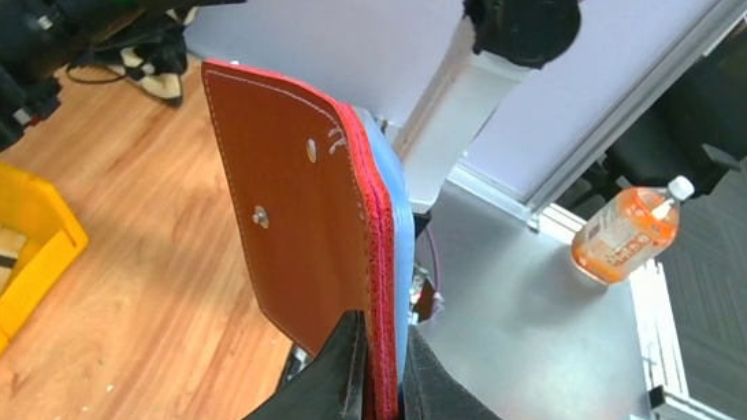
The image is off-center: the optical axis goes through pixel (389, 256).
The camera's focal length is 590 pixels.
1. how far is the orange bottle from the camera along each axis (x right, y down, z forward)? give three numbers in centimeters.
35.3, -3.5, 87.5
